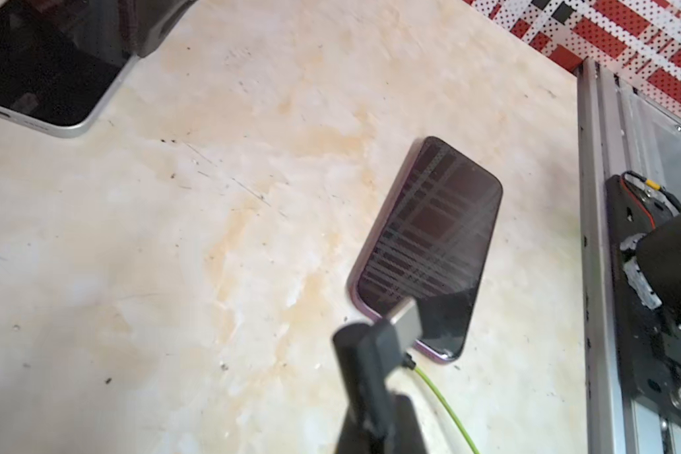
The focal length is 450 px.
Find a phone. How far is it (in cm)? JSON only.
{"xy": [424, 254], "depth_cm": 27.7}
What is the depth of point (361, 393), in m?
0.08
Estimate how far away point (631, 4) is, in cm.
52.3
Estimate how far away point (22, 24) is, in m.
0.25
